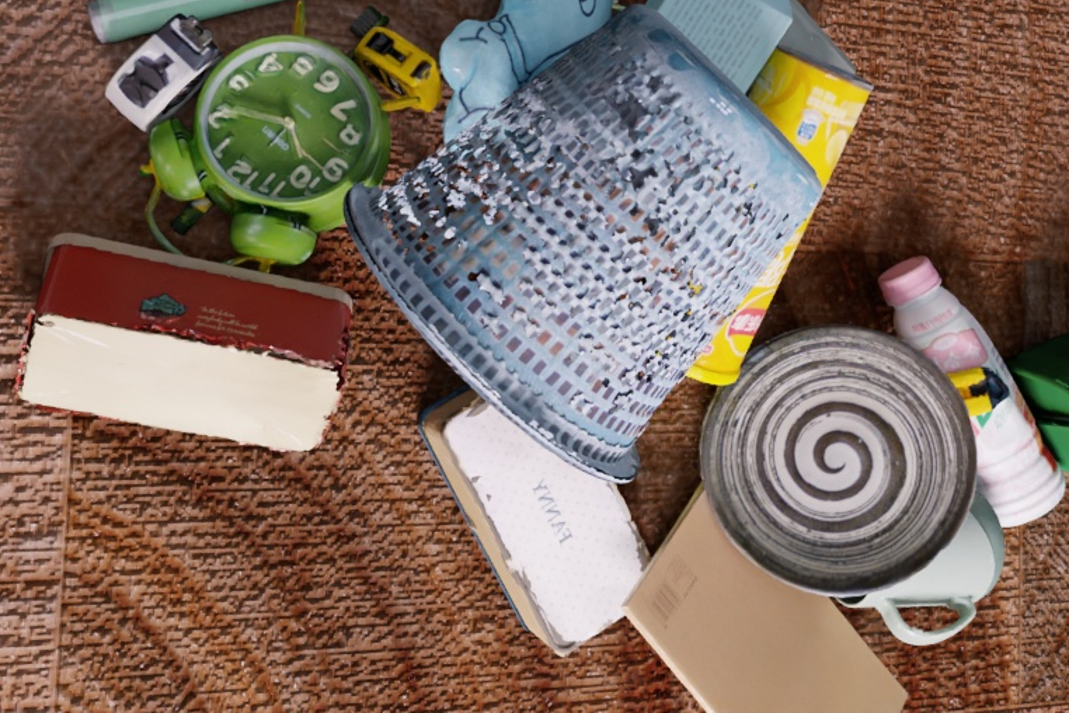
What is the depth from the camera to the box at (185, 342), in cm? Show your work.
Opposite edges: (30, 316), (343, 378)
Real size across the line of sight ≈ 17.7 cm
Size in the image = √((343 - 30)² + (378 - 316)²) = 319 px
Focal length ≈ 1290 px
Depth = focal length × real size / size in the image = 1290 × 17.7 / 319 = 71.6 cm
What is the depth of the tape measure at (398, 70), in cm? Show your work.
Opposite edges: (355, 60), (436, 60)
Real size across the line of sight ≈ 5.0 cm
Size in the image = 436 - 355 = 81 px
Depth = focal length × real size / size in the image = 1290 × 5.0 / 81 = 79.6 cm
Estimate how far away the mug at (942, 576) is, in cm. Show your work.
Opposite edges: (838, 600), (980, 486)
Real size across the line of sight ≈ 12.4 cm
Size in the image = √((980 - 838)² + (600 - 486)²) = 182 px
Depth = focal length × real size / size in the image = 1290 × 12.4 / 182 = 87.9 cm
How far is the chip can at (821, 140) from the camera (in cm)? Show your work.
Opposite edges: (830, 70), (687, 377)
Real size across the line of sight ≈ 21.6 cm
Size in the image = √((830 - 687)² + (377 - 70)²) = 339 px
Depth = focal length × real size / size in the image = 1290 × 21.6 / 339 = 82.2 cm
